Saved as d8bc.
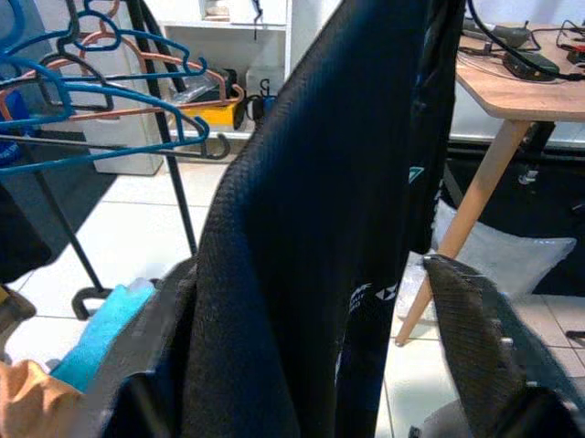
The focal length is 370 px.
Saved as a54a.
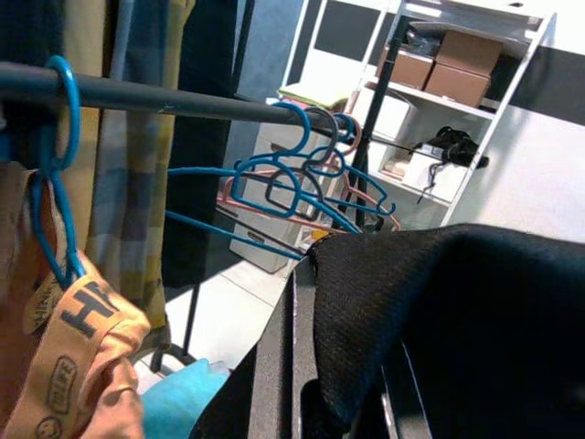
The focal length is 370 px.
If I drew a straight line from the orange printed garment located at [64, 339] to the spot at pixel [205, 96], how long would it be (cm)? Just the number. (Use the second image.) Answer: 19.6
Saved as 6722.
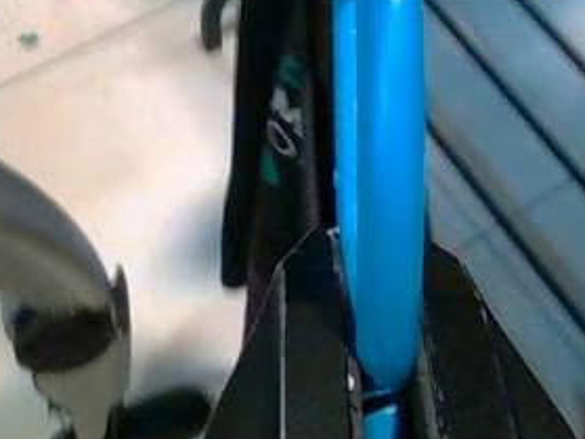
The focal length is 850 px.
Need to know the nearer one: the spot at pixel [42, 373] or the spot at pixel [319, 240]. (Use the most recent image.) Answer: spot at pixel [319, 240]
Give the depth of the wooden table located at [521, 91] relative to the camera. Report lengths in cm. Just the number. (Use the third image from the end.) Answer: 62.5
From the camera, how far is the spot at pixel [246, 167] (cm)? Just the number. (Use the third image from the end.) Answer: 7.2
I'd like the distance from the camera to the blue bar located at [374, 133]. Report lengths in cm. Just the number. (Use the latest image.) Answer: 7.2
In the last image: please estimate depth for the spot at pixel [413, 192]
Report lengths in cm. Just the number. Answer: 7.3
